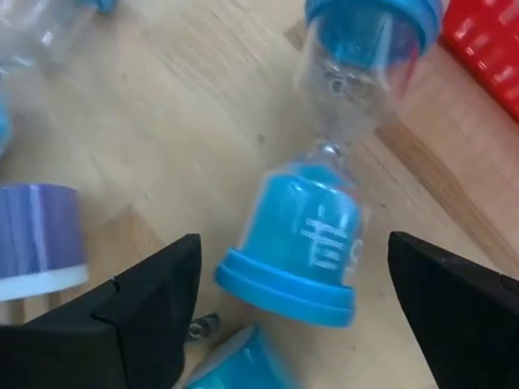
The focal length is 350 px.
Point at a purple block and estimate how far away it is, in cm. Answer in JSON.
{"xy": [25, 260], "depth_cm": 10.5}
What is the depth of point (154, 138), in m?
0.138
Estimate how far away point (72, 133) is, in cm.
13.9
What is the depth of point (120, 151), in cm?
13.8
